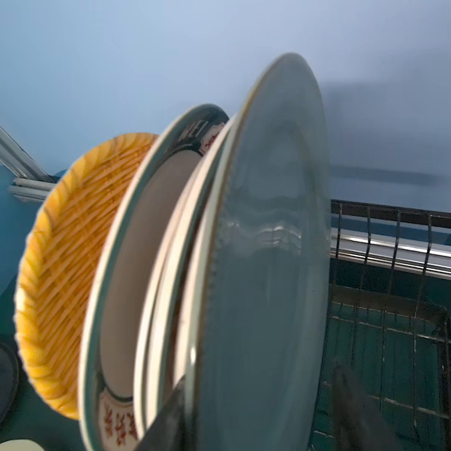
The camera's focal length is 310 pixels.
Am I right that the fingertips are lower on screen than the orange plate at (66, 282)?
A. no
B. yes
B. yes
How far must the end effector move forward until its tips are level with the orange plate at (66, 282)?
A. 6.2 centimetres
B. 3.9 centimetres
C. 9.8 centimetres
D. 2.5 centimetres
A. 6.2 centimetres
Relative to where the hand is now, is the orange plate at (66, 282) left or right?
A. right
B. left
B. left
